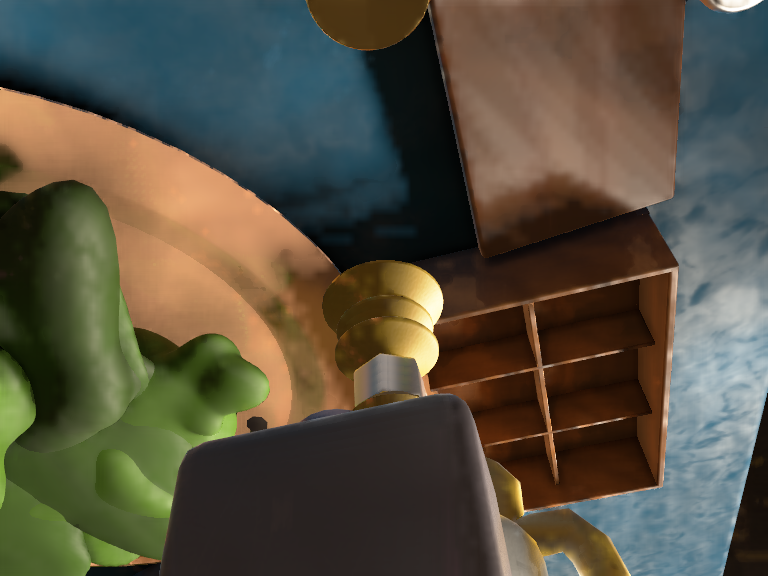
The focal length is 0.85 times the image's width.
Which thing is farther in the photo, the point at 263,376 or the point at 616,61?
the point at 263,376

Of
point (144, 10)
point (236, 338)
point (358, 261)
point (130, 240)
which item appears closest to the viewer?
point (144, 10)

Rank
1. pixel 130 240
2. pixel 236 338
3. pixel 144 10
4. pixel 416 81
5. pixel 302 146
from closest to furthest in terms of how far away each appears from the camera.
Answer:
pixel 144 10
pixel 416 81
pixel 302 146
pixel 130 240
pixel 236 338

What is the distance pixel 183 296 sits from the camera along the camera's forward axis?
46.6 cm

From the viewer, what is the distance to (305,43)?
35.2 cm

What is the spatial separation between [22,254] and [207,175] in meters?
0.11

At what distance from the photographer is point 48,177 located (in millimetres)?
381

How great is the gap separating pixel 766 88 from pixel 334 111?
256mm

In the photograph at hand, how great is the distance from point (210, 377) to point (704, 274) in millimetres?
366

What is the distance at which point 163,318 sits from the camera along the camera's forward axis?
0.48 metres

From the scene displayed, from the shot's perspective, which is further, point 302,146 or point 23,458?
point 23,458

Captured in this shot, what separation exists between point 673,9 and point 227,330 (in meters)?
0.35

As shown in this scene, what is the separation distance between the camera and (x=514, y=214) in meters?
0.41

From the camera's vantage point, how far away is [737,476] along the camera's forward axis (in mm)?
705

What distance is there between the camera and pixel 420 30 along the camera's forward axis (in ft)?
1.15

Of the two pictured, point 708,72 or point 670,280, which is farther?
point 670,280

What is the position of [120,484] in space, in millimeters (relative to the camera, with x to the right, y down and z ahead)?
(-188, 140, 468)

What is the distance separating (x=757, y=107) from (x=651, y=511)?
1.680ft

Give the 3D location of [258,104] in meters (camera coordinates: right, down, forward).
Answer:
(-0.072, -0.105, 0.375)

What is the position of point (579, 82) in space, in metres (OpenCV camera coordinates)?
(0.106, -0.112, 0.357)

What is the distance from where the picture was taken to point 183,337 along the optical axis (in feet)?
1.62

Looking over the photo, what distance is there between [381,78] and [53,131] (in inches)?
7.14

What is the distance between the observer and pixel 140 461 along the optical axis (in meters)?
0.47
